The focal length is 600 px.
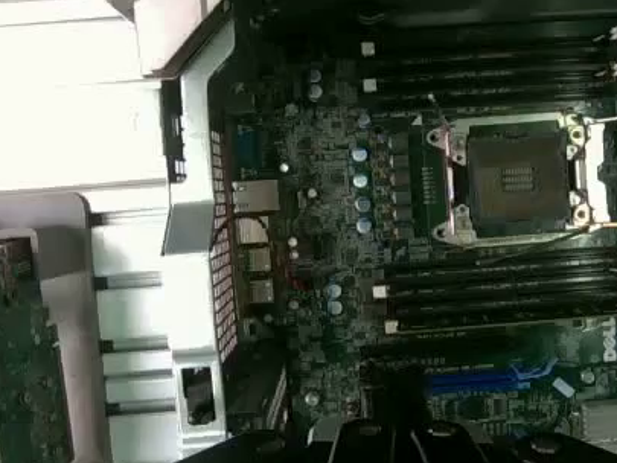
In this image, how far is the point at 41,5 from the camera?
0.37 m

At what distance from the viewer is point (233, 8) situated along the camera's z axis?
21.4cm

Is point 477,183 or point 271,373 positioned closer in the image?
point 271,373

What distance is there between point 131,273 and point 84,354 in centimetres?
5.7

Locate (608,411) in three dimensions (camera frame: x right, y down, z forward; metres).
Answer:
(0.178, 0.107, 0.343)

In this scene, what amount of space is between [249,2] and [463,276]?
19.3 cm

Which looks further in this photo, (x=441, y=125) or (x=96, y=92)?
(x=96, y=92)

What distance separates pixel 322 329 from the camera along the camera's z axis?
35.6 centimetres

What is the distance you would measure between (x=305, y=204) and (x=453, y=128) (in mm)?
97

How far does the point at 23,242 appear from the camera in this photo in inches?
13.34

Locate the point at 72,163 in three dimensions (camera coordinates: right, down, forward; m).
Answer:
(-0.144, -0.042, 0.378)

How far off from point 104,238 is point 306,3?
7.59 inches

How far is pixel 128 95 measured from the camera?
372 millimetres

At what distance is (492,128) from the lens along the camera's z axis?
34.1 cm

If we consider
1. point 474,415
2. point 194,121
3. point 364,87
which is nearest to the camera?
point 194,121

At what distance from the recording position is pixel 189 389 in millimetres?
209

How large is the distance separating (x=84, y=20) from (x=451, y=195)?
246 mm

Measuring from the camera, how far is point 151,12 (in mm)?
204

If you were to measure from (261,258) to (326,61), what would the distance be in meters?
0.12

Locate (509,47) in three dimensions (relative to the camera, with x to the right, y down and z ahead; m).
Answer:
(0.117, -0.107, 0.336)

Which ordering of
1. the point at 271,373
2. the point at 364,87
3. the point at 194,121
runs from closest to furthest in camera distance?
the point at 194,121 → the point at 271,373 → the point at 364,87

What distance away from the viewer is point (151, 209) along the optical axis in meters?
0.38

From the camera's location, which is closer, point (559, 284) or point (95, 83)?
point (559, 284)
